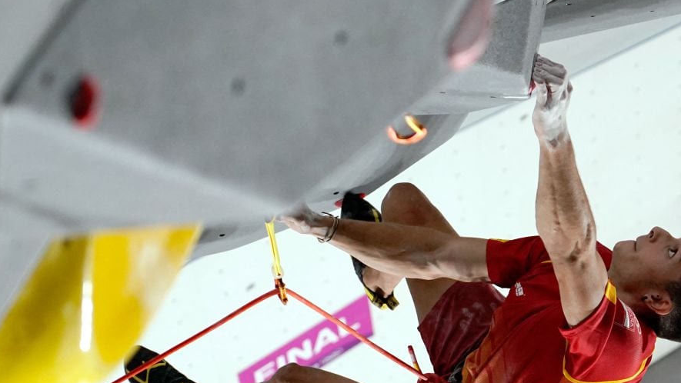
(1) Give the 3D distance separating the man climbing seen at (491, 335) and the red and yellow jersey seen at (542, 368).
Solution: It comes to 0.16 metres.
(2) Need the farther of the black and yellow climbing shoe seen at (365, 215) and the red and yellow jersey seen at (542, 368) from the camera.
Solution: Looks like the black and yellow climbing shoe.
(3) Give me the range from the camera to the man climbing seen at (491, 335).
Solution: Somewhere near 2.73 metres.
(4) Report the depth difference of the spot at pixel (405, 208) with respect to the spot at pixel (81, 280).
Solution: That's about 1.44 metres.
(5) Can you tell how far the spot at pixel (415, 17) is from the camera?
Solution: That's 1.53 metres.
(6) Taking depth into account, what's the distance between the spot at pixel (81, 280) and the black and yellow climbing shoe seen at (365, 215)?
Solution: It's about 1.43 metres.
(7) Now find how far the spot at pixel (415, 17) is from the spot at pixel (405, 208).
Solution: Close to 1.59 metres.
(8) Need depth of the spot at pixel (4, 4) from the camera.
Solution: The depth is 1.45 metres.
